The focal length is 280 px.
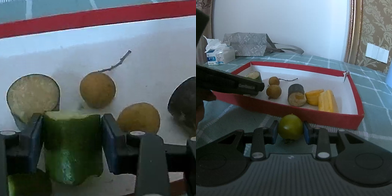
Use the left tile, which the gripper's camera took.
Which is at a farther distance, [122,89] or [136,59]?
[136,59]

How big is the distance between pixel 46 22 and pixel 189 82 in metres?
0.15

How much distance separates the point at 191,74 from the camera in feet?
0.81

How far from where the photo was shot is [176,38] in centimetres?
29.1

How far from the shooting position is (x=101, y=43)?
28.1cm

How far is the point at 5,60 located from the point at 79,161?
0.528 feet

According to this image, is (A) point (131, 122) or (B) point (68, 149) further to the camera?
(A) point (131, 122)

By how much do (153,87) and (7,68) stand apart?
0.439 ft

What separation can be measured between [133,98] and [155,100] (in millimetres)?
18

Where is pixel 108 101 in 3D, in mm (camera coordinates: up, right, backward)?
(-3, 8, -208)

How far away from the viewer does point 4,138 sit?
98 mm

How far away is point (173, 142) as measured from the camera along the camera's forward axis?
192 mm

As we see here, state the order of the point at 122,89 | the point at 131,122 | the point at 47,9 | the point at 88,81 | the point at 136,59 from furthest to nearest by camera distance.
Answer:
1. the point at 47,9
2. the point at 136,59
3. the point at 122,89
4. the point at 88,81
5. the point at 131,122

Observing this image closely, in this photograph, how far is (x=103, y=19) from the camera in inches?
10.88

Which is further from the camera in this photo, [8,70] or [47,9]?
[47,9]

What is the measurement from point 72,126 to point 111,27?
0.17 metres

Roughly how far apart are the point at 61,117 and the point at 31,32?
15.3 cm

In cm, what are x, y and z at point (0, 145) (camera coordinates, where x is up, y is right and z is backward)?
(-1.7, -3.3, -9.1)

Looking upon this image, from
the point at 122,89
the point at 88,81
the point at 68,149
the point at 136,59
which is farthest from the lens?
the point at 136,59

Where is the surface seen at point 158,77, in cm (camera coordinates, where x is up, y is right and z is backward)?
(1.7, 5.4, -24.4)

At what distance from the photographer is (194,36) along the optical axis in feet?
0.97

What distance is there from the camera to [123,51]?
27.2cm

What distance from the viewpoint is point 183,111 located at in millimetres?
187
